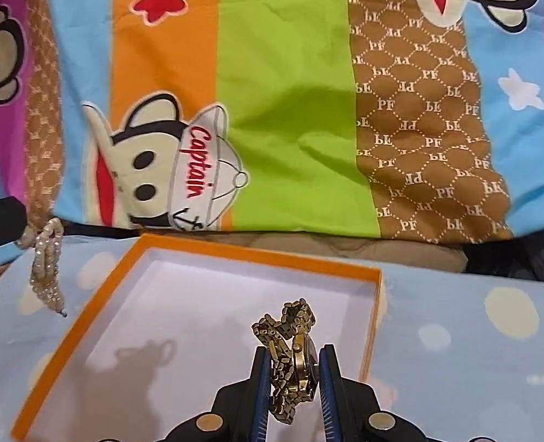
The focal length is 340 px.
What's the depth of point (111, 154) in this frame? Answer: About 356 mm.
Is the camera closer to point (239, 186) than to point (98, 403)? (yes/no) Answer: No.
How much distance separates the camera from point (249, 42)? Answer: About 340 mm.
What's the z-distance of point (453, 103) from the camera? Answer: About 309 mm.
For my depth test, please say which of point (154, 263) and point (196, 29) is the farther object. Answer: Point (196, 29).
